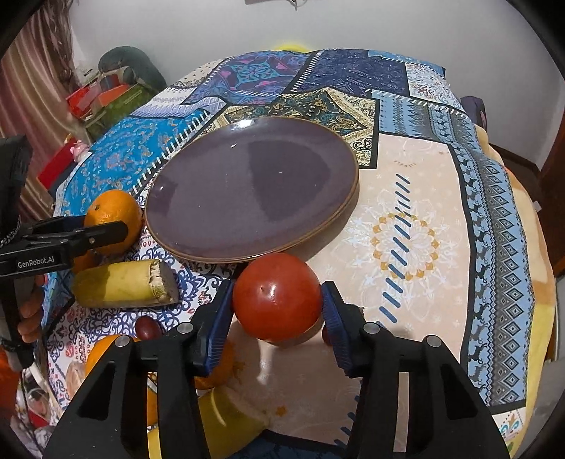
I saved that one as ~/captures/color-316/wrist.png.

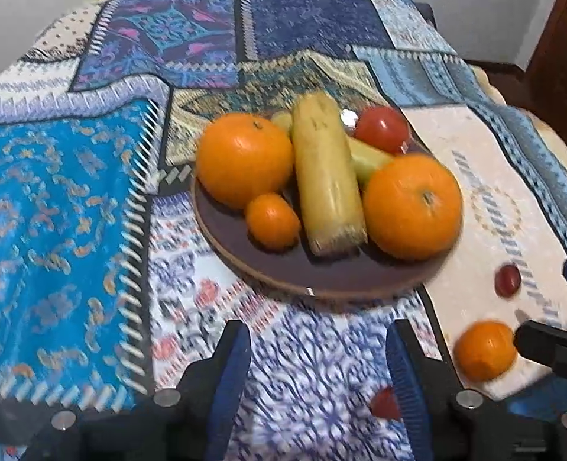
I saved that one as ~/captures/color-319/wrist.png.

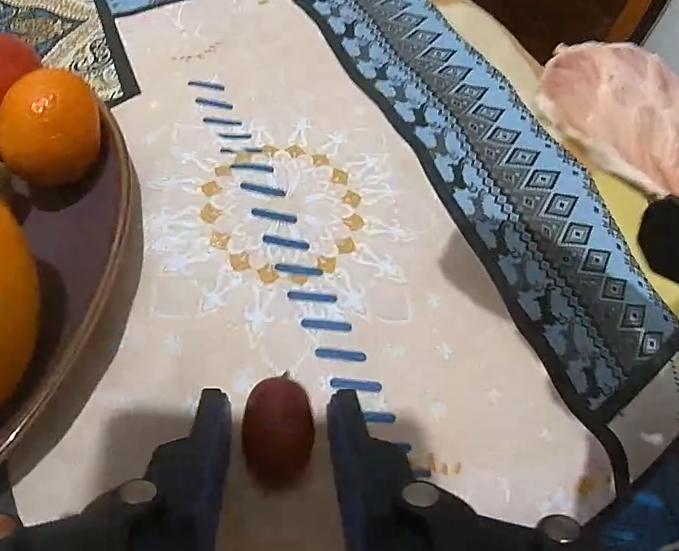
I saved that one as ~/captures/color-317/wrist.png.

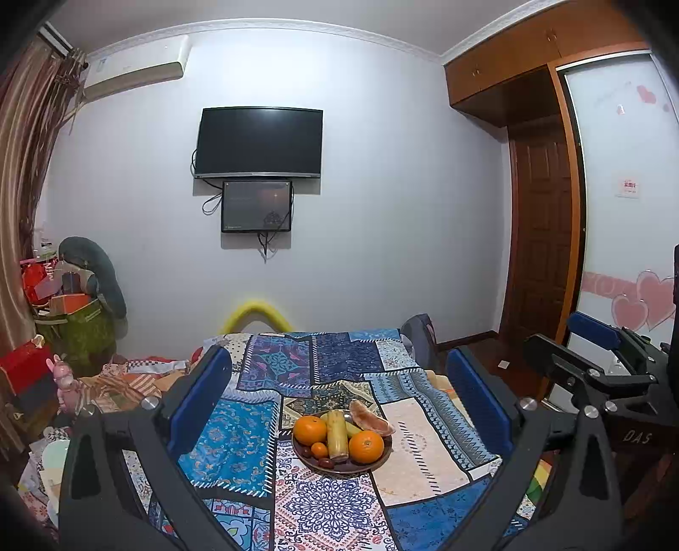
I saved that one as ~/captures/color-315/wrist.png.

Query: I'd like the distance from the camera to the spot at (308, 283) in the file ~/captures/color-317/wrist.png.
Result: roughly 14.4 cm
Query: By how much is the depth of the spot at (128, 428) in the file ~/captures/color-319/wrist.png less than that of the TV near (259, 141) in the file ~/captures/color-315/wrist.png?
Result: 119.8 cm
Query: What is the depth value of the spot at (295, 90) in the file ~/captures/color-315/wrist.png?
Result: roughly 132.7 cm
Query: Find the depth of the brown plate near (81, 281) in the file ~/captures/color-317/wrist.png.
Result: roughly 10.6 cm
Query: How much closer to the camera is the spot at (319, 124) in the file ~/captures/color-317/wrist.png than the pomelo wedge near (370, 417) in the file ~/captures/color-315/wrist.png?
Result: 26.1 cm
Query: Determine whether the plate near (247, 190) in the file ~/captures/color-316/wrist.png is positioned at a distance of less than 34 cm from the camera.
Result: yes
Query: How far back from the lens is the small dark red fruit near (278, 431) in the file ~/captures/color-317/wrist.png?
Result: roughly 11.1 cm
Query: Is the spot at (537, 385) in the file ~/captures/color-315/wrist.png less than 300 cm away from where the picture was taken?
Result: yes
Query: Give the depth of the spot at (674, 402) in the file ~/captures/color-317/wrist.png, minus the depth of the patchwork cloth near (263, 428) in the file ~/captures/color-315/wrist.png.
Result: -30.1 cm
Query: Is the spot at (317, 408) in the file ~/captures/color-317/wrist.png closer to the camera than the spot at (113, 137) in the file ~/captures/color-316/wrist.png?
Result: yes
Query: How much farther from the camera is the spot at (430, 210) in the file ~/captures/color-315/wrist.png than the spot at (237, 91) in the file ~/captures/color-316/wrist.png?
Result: 140.9 cm
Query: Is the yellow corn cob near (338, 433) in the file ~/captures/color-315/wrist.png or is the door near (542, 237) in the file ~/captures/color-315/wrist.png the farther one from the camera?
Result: the door
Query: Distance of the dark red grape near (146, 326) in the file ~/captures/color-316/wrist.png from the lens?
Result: roughly 12.0 cm
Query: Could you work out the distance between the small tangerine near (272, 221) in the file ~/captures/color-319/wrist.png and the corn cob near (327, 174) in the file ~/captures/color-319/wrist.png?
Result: roughly 4.1 cm
